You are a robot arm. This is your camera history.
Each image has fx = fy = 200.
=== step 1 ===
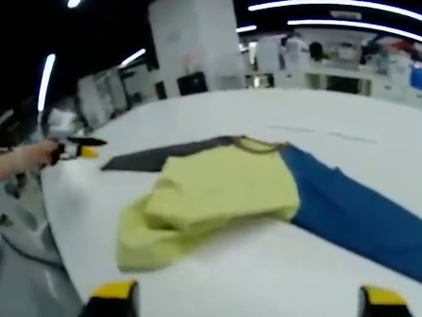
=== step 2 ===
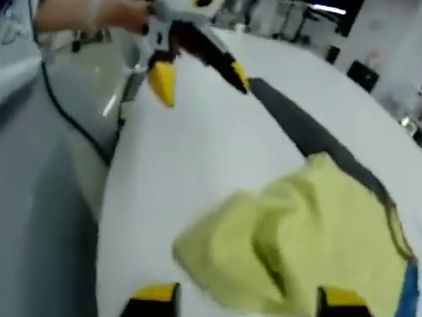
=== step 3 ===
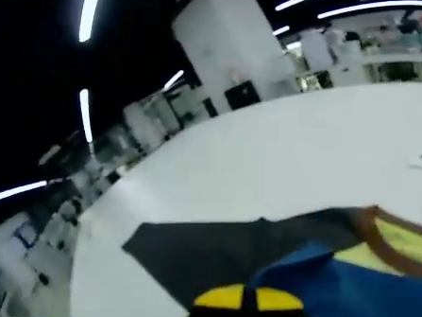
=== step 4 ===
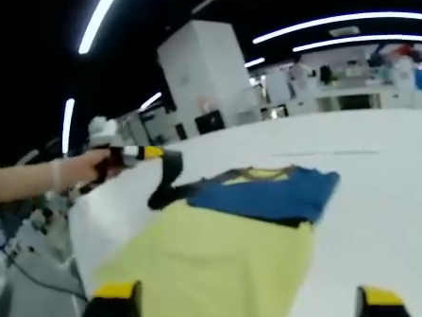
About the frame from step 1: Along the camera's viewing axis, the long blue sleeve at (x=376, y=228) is 17.7 cm out.
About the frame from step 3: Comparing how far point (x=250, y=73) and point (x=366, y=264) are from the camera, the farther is point (x=250, y=73).
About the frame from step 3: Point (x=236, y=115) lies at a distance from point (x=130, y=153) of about 464.5 cm.
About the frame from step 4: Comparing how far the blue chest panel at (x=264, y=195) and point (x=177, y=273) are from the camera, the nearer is point (x=177, y=273).
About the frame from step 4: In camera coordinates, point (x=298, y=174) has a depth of 37.9 cm.
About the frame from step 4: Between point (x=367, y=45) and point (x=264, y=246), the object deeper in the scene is point (x=367, y=45).
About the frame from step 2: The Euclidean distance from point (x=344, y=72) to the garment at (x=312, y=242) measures 307.1 cm.
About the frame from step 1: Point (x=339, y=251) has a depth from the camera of 17.3 cm.
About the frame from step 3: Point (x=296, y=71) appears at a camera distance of 207.3 cm.
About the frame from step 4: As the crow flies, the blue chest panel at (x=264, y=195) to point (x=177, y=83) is 318.2 cm.
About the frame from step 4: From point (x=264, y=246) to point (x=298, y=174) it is 20.2 cm.
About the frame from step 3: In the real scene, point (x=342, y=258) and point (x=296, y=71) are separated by 241.8 cm, point to point.
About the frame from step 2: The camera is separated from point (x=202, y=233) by 17.2 cm.
